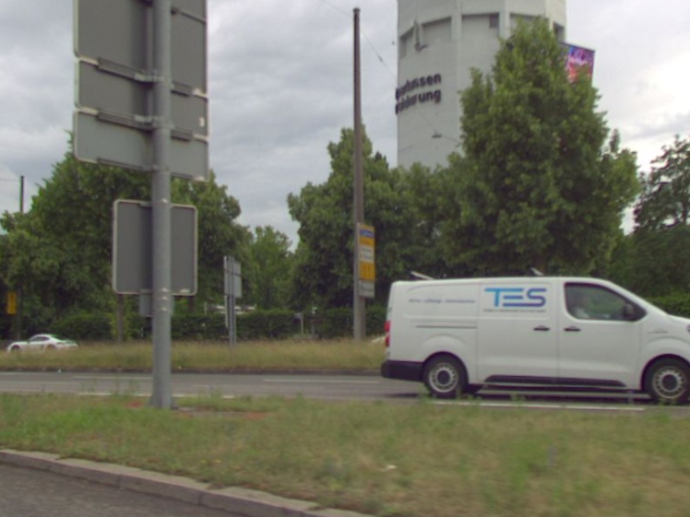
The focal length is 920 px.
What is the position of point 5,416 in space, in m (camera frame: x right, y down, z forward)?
(-3.79, 1.71, 10.07)

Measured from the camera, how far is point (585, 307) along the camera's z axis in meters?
15.0

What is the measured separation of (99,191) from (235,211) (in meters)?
26.2

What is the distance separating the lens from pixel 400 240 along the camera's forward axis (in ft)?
174

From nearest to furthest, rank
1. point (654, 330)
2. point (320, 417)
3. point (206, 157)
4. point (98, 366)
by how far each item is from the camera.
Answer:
point (320, 417) < point (206, 157) < point (654, 330) < point (98, 366)

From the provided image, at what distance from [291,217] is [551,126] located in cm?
2888

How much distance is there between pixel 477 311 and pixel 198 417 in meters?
6.24

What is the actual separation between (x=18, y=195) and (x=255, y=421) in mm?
55422

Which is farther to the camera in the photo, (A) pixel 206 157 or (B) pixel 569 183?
(B) pixel 569 183

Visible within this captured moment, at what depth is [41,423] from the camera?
9292mm

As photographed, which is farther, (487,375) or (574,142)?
(574,142)

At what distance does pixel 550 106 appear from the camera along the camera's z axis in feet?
89.4

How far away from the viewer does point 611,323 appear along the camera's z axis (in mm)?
13470

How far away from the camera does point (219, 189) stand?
5609 cm

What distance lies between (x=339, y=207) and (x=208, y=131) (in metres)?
41.7

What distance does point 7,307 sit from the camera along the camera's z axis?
5878cm

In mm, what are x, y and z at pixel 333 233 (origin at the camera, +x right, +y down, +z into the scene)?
(-676, -1348, 51354)

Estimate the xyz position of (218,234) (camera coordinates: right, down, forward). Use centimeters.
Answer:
(-758, -140, 5482)

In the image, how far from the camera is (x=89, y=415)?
9377 mm

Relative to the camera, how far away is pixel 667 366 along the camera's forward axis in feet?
43.3

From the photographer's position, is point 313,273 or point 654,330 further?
point 313,273

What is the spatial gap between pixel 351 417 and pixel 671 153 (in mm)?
47058

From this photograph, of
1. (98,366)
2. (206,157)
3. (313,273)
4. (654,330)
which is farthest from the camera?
(313,273)
